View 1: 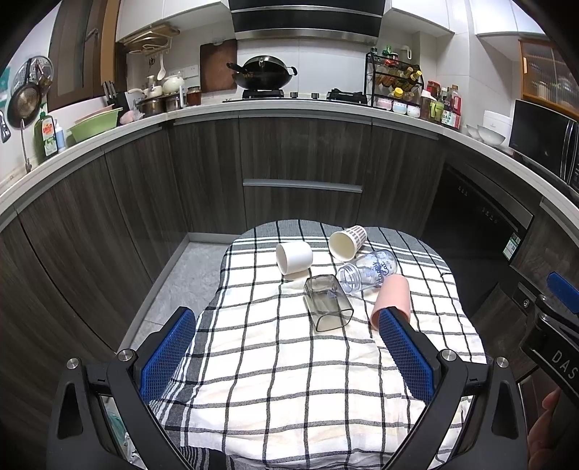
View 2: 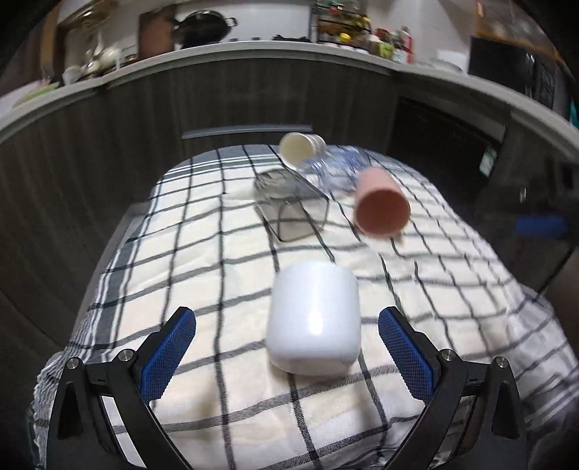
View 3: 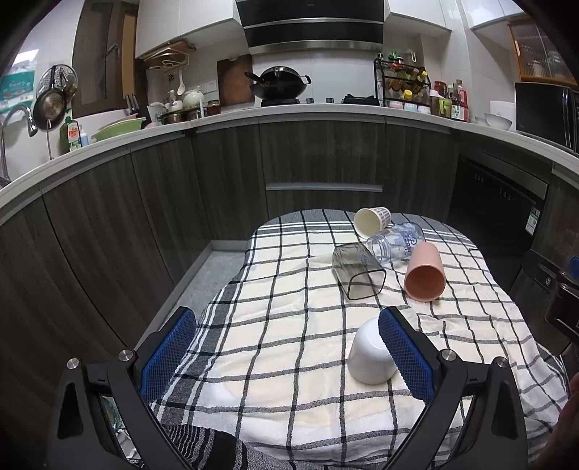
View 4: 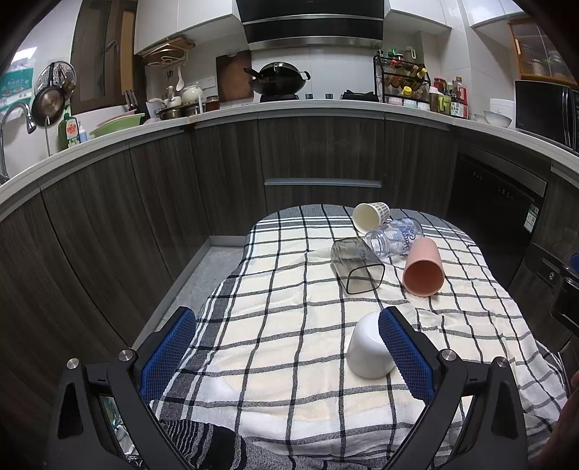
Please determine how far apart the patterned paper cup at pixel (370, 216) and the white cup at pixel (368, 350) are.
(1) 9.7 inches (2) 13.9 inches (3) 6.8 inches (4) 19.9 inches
2
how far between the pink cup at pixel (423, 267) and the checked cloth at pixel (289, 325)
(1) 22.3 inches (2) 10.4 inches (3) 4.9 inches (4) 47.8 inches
2
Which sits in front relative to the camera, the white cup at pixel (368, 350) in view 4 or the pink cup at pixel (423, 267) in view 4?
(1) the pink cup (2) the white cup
2
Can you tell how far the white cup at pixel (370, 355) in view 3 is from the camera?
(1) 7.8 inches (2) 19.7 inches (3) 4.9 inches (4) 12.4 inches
1
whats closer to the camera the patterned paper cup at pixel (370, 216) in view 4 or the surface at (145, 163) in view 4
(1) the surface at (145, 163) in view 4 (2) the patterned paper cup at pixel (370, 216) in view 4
2
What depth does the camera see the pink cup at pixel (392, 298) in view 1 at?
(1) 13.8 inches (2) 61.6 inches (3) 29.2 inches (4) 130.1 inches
1
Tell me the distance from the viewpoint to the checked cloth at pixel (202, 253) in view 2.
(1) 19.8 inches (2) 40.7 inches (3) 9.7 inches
3
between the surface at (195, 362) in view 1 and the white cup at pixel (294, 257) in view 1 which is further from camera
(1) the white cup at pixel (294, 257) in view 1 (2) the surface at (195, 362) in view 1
1
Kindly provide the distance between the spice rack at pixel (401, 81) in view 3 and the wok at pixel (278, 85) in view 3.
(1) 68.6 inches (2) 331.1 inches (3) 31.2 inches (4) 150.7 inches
3
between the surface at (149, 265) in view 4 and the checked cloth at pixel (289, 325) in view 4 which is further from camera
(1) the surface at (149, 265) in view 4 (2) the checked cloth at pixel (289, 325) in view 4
1
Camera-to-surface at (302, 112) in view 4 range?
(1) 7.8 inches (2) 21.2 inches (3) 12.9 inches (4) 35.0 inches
4
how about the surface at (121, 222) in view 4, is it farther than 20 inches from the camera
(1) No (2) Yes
2
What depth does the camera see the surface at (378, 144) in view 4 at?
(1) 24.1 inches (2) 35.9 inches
2
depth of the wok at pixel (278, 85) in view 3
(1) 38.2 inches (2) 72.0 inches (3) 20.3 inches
1
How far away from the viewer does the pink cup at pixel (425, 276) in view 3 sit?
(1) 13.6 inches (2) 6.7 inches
1
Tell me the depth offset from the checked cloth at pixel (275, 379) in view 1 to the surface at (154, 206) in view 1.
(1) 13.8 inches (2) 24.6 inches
2
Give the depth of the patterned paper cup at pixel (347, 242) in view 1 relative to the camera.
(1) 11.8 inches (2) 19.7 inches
2
